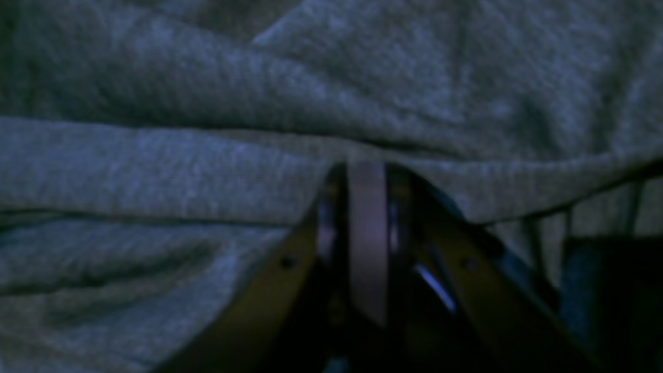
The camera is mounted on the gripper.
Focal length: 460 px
* **more distant: the spot at pixel (392, 57) or the spot at pixel (397, 212):** The spot at pixel (392, 57)
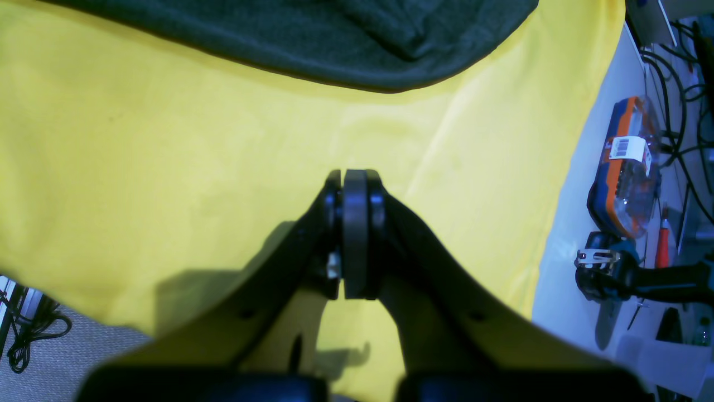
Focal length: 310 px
* **more distant: the spot at pixel (77, 210) or the spot at pixel (566, 141):** The spot at pixel (566, 141)
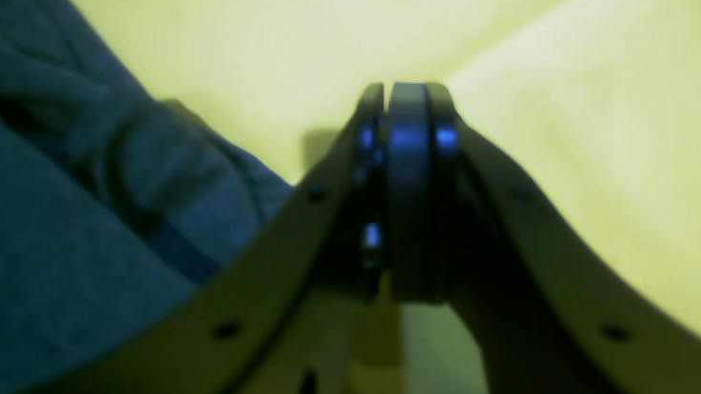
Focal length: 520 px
* **more distant: the spot at pixel (76, 124) or the spot at pixel (516, 86):** The spot at pixel (516, 86)
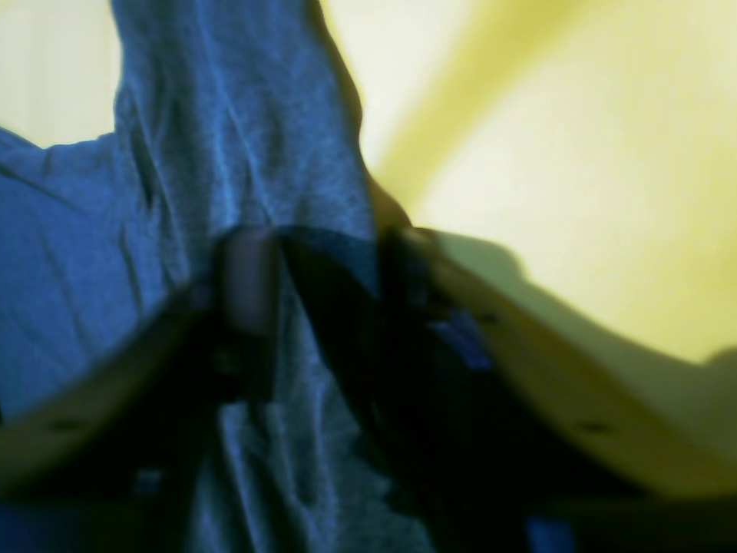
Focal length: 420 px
* **more distant: the spot at pixel (184, 173) or the spot at pixel (479, 220):** The spot at pixel (184, 173)
